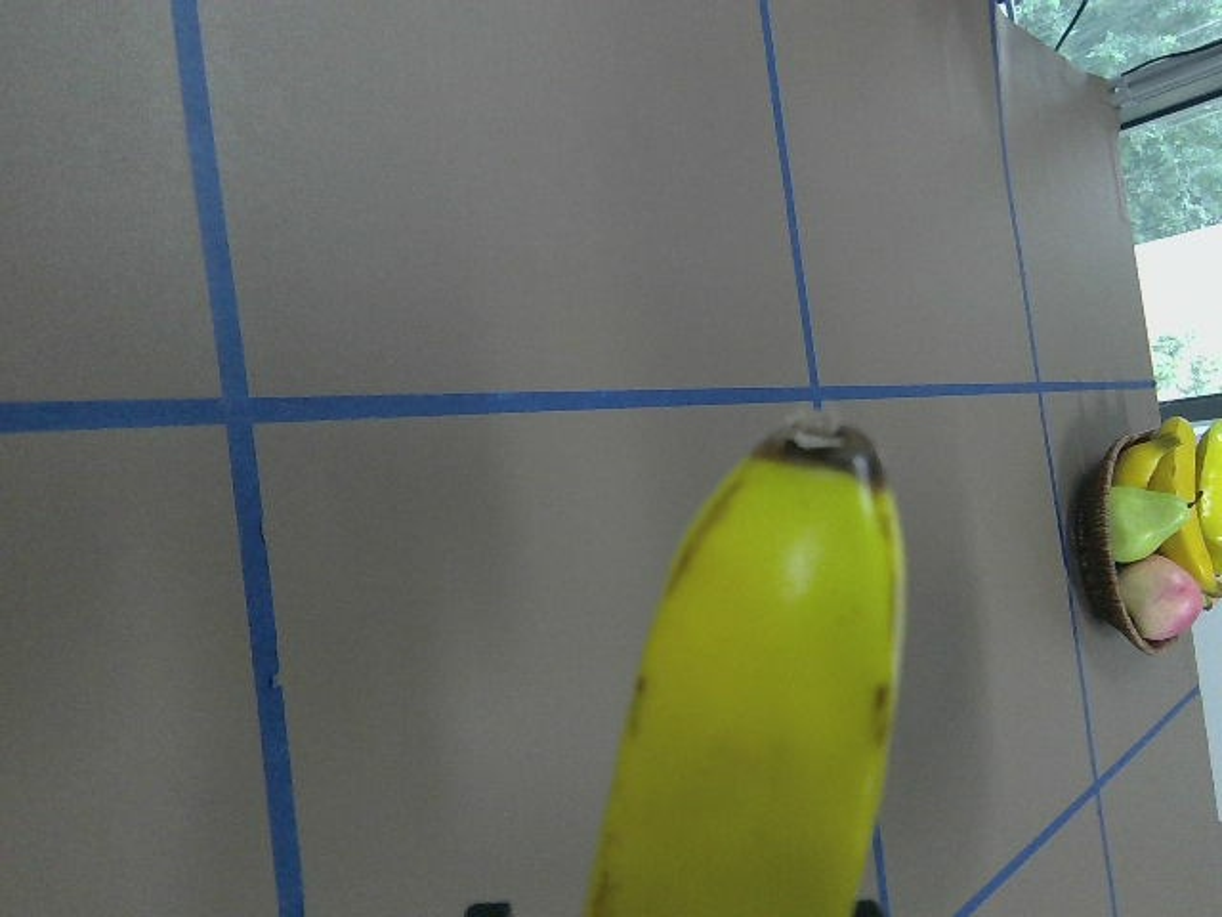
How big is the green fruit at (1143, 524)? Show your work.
True size ~ 6.8 cm
Endpoints: (1110, 524), (1184, 524)
Size in the image = 1184 - 1110 = 74 px
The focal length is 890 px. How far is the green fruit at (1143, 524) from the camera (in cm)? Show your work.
Depth = focal length * true size / size in the image = 890 * 6.8 / 74 = 81.8 cm
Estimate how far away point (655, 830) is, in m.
0.11
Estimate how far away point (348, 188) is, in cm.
37.8
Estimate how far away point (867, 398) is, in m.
0.65
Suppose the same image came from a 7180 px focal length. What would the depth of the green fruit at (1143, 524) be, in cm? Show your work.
Depth = focal length * true size / size in the image = 7180 * 6.8 / 74 = 659.8 cm
